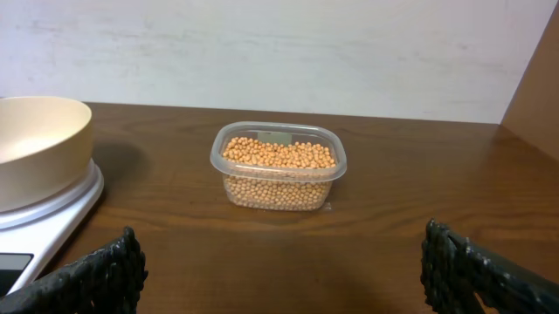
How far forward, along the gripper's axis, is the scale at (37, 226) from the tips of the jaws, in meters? About 0.150m.
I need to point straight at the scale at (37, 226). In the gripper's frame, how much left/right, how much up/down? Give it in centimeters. Left: 23.7cm, down: 10.8cm.
